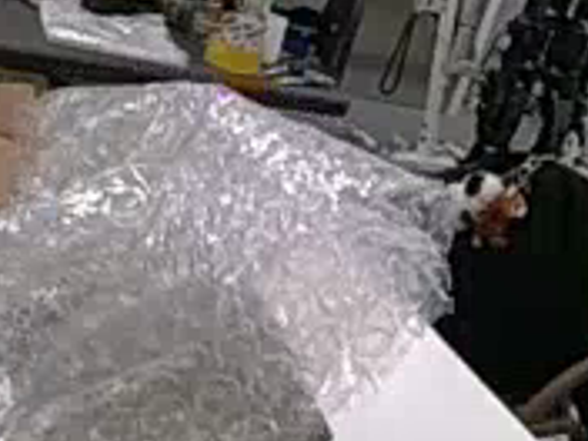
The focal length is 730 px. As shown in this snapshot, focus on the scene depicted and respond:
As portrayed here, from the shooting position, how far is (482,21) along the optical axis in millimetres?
4165

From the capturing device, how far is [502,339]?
126.0cm

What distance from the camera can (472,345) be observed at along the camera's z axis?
4.289 ft

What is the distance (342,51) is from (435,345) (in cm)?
424.4

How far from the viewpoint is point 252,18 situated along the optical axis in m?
1.455

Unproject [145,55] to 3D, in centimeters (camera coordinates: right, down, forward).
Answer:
(-26.8, -29.9, 127.7)

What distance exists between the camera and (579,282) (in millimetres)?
1206

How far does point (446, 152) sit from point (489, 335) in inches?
97.58

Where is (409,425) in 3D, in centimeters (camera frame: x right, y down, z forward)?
(7.2, 12.8, 47.4)

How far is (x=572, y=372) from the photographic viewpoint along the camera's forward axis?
1.075 meters

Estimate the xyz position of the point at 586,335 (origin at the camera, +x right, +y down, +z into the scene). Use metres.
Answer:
(0.476, 0.186, 1.223)

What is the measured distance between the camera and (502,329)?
1.256 m

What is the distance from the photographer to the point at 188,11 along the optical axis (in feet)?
5.063

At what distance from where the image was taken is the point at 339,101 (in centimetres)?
146.3
